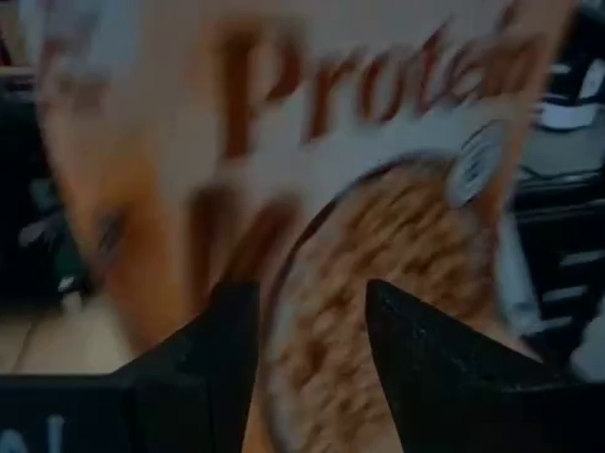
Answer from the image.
**Need the closer of point (24, 141) and point (294, 282) to the camera.
(A) point (24, 141) (B) point (294, 282)**
B

**depth of point (352, 273)
(A) 17.2 centimetres (B) 9.1 centimetres**
A

**Check: point (245, 288) nearer than 5 centimetres to camera?
(A) Yes (B) No**
B

**farther from camera: point (332, 320) or point (53, 248)?
(A) point (53, 248) (B) point (332, 320)**
A

**the depth at point (362, 354)?
(A) 36.6 centimetres (B) 18.7 centimetres (C) 71.9 centimetres (D) 140.9 centimetres**
B

**Give me the direct distance from point (245, 288) to point (352, 273).
(A) 4.3 centimetres (B) 8.2 centimetres (C) 15.6 centimetres**
B

**Distance of point (362, 354) relative to point (53, 248)?
(A) 47.0 centimetres (B) 26.4 centimetres**
B

